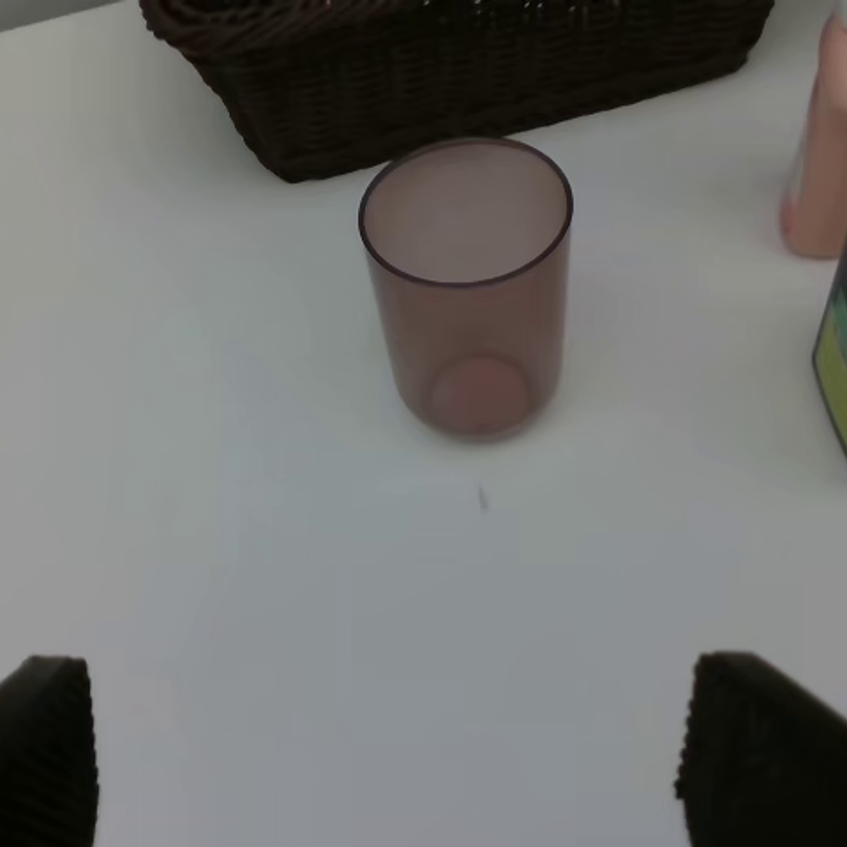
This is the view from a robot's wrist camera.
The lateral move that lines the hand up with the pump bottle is 171 mm to the right.
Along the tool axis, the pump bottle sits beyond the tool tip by 293 mm.
